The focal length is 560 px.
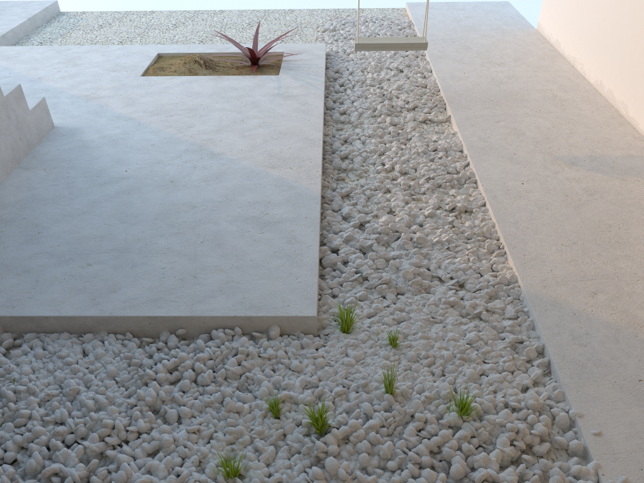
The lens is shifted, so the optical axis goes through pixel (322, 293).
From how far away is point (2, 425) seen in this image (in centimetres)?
178

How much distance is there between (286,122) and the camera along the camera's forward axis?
134 inches

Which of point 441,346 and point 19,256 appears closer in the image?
point 441,346

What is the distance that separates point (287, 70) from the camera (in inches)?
162

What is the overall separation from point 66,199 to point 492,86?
2.95 meters

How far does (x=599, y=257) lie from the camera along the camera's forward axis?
2.40 metres

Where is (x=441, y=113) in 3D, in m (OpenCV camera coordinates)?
(0.80, -1.22, 3.75)

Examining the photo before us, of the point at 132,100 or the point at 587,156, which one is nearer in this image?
the point at 587,156

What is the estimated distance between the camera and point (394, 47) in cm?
353

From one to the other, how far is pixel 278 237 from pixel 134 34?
3.95 m

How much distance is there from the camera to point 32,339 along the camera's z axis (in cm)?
210

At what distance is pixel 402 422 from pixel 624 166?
2.18 m

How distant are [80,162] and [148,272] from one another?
1149 millimetres

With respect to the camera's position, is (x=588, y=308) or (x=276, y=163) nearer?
(x=588, y=308)

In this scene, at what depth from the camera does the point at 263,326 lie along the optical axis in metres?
2.08

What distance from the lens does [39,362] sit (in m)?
1.99

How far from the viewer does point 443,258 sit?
8.00ft

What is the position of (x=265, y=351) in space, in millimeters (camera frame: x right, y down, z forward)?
(-208, 209, 2030)

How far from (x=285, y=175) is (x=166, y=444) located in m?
1.62

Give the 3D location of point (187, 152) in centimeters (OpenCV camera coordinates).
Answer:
(-75, -79, 309)

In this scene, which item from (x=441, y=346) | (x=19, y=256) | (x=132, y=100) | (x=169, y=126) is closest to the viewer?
(x=441, y=346)

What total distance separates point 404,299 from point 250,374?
2.30 ft

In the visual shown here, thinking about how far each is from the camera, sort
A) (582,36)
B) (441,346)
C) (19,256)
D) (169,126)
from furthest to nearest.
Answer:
(582,36), (169,126), (19,256), (441,346)
